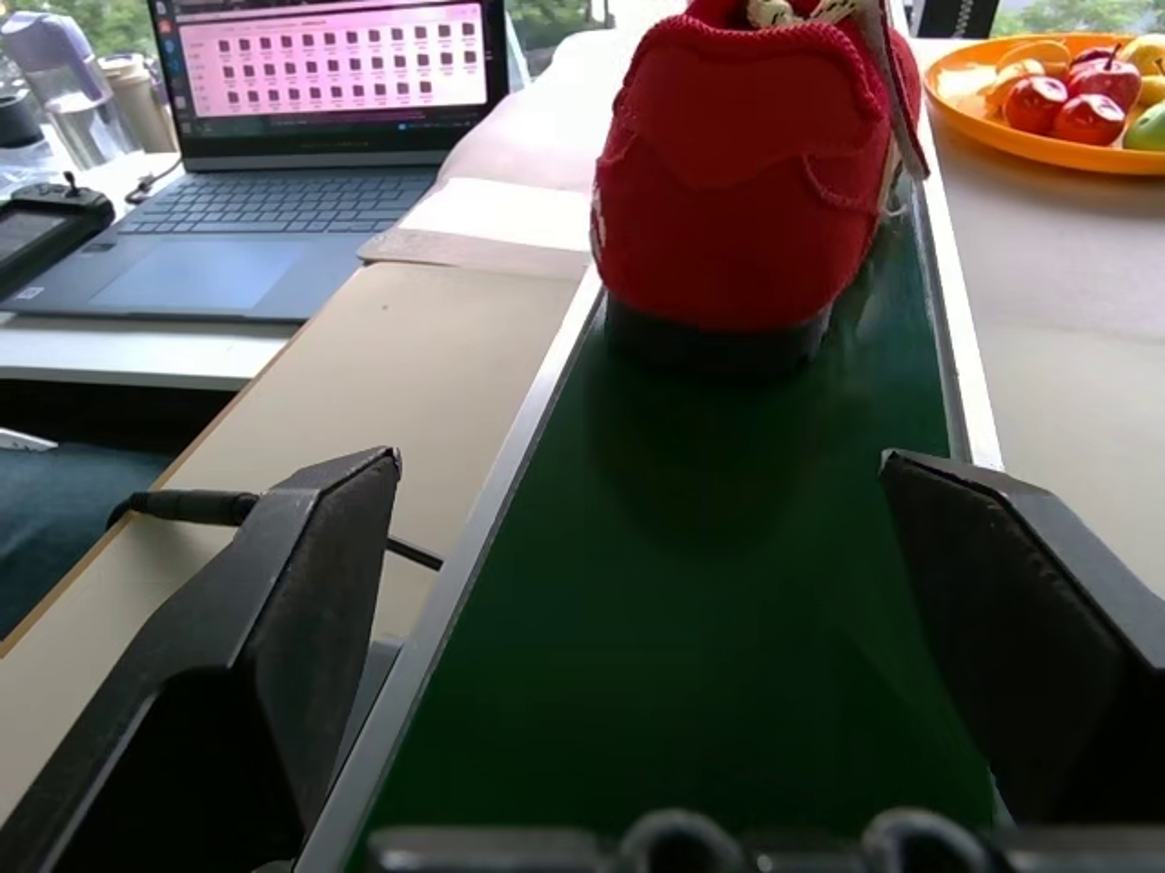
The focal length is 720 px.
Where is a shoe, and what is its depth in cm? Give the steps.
Position in the image: (745, 171)
Edge pixels: (595, 181), (883, 196)
Size in pixels = sqrt((883 - 595)^2 + (196 - 181)^2) = 288 px
Real size ≈ 5.7 cm
Depth = focal length * real size / size in pixels = 720 * 5.7 / 288 = 14.2 cm
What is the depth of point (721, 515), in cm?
12.6
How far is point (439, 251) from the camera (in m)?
0.32
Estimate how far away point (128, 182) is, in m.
0.67
